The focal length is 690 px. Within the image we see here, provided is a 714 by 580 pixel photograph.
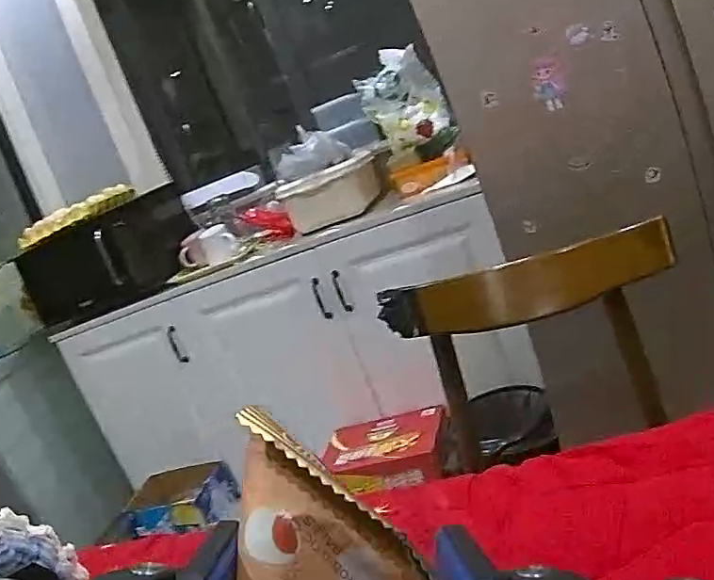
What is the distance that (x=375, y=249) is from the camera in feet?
5.77

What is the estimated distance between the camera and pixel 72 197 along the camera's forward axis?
2348mm

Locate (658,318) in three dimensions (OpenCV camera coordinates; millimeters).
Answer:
(592, 45, 1290)

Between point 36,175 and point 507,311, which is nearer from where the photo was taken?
point 507,311

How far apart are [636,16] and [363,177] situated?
0.90 m

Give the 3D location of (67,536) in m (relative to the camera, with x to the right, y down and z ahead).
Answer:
(-0.944, 0.783, 2.043)

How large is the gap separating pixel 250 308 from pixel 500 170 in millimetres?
855

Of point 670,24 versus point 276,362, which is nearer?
point 670,24

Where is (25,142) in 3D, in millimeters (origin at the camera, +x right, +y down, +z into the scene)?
(-1164, -549, 2267)

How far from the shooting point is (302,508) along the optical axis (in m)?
0.13

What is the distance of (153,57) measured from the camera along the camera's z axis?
2.24m

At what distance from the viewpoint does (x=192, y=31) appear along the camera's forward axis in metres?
2.19

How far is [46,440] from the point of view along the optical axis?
208.6 cm

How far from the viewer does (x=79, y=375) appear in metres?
2.08

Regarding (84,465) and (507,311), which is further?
(84,465)

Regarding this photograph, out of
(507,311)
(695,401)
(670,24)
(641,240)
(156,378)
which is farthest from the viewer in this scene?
(156,378)

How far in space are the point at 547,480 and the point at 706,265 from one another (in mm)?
948

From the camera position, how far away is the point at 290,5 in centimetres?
208.5

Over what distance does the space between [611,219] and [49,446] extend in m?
1.81

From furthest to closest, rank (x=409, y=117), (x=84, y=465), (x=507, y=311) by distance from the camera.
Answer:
1. (x=84, y=465)
2. (x=409, y=117)
3. (x=507, y=311)

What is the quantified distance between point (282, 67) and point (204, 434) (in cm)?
116.9

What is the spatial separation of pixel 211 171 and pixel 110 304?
1.947 feet

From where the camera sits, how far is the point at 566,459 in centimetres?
49.4
